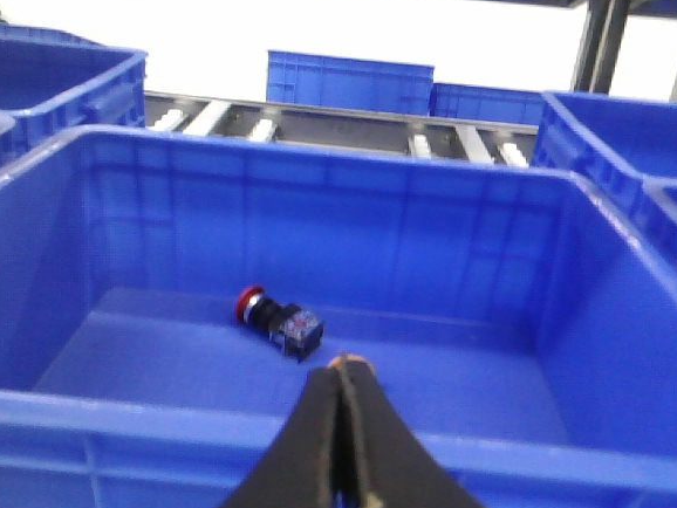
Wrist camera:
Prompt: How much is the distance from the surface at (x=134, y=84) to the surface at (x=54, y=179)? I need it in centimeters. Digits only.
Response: 34

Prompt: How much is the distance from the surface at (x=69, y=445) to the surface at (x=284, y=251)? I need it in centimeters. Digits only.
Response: 32

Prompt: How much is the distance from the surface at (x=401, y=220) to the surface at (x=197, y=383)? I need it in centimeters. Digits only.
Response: 22

